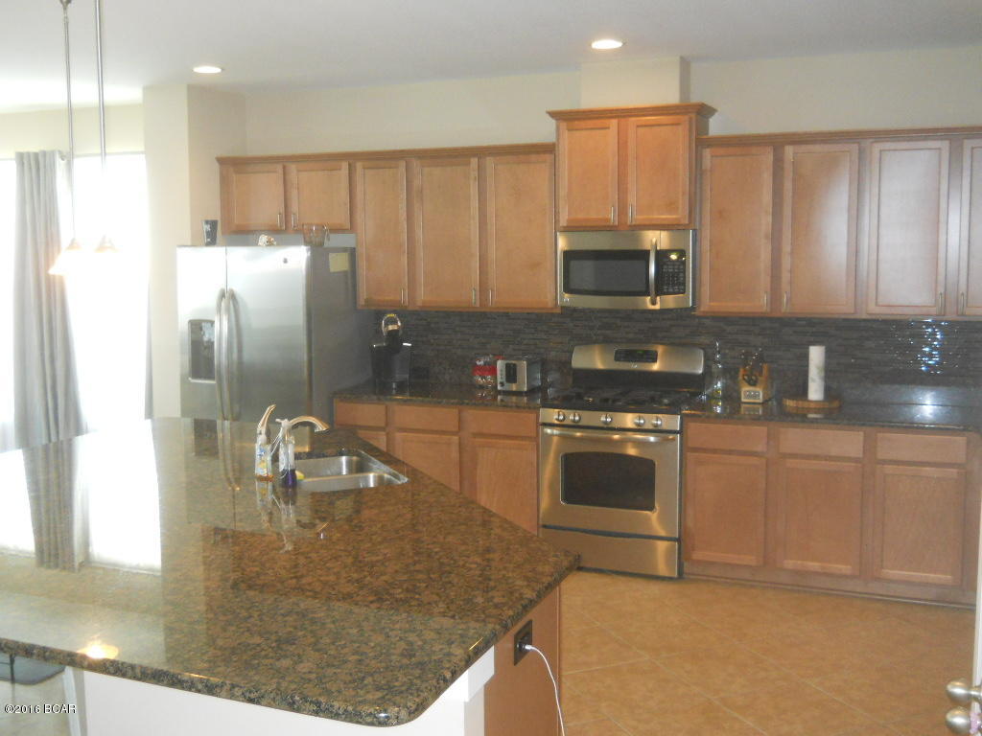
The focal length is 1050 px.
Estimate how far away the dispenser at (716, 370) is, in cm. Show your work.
Edges: (719, 340), (712, 398)
Actual size ~ 32.3 cm
Apparent size = sqrt((719 - 712)**2 + (398 - 340)**2) = 58 px
Depth = focal length * actual size / apparent size = 1050 * 32.3 / 58 = 584.7 cm
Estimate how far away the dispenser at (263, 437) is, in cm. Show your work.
Edges: (269, 405), (265, 479)
Actual size ~ 27.5 cm
Apparent size = sqrt((269 - 265)**2 + (479 - 405)**2) = 74 px
Depth = focal length * actual size / apparent size = 1050 * 27.5 / 74 = 390.2 cm
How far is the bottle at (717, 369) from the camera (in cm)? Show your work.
Edges: (719, 340), (712, 398)
Actual size ~ 32.0 cm
Apparent size = sqrt((719 - 712)**2 + (398 - 340)**2) = 58 px
Depth = focal length * actual size / apparent size = 1050 * 32.0 / 58 = 579.3 cm
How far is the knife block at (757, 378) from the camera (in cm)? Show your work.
Edges: (753, 351), (756, 404)
Actual size ~ 29.4 cm
Apparent size = sqrt((756 - 753)**2 + (404 - 351)**2) = 53 px
Depth = focal length * actual size / apparent size = 1050 * 29.4 / 53 = 582.5 cm
